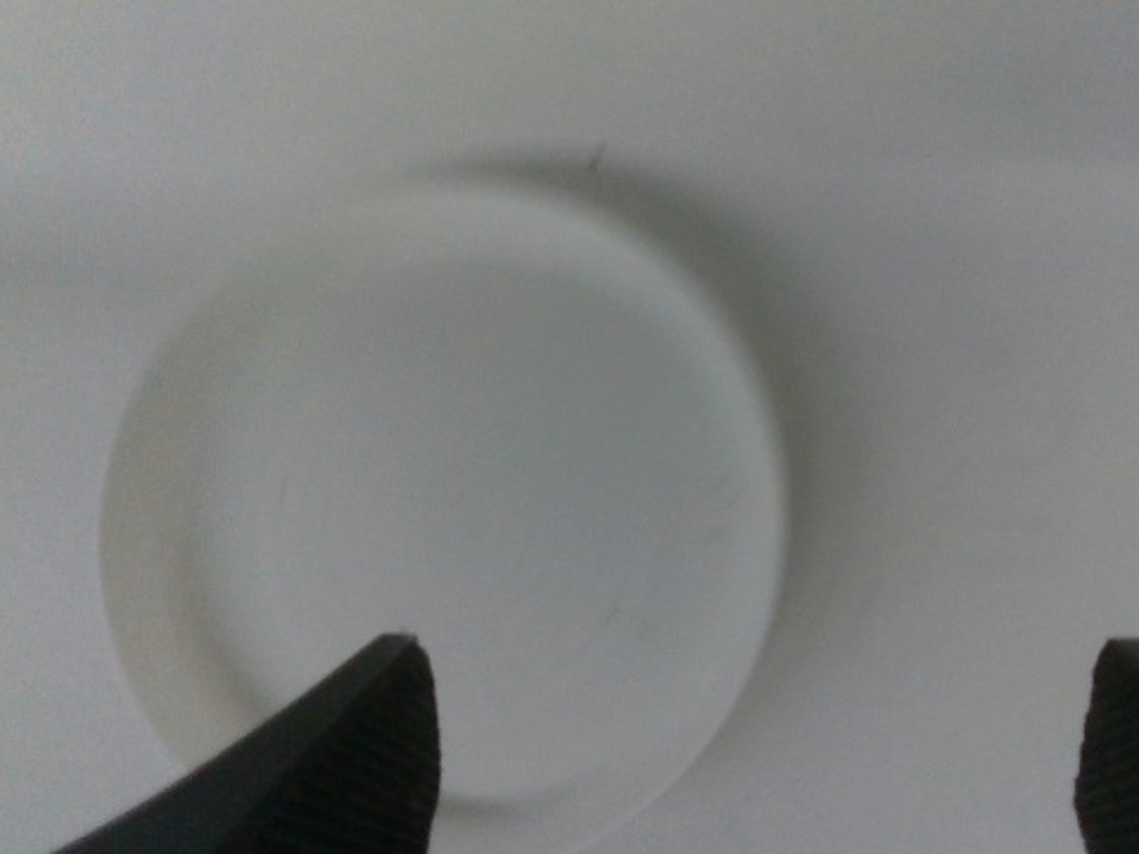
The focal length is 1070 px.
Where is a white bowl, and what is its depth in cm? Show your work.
Location: (440, 513)
Edges: (136, 395), (769, 620)
Apparent span = sqrt((769 - 136)^2 + (620 - 395)^2) = 672 px
True span: about 18.8 cm
Distance from the camera = focal length * true span / apparent span = 1070 * 18.8 / 672 = 29.9 cm
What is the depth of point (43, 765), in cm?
30.9
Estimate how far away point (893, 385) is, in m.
0.286
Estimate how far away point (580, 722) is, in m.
0.288
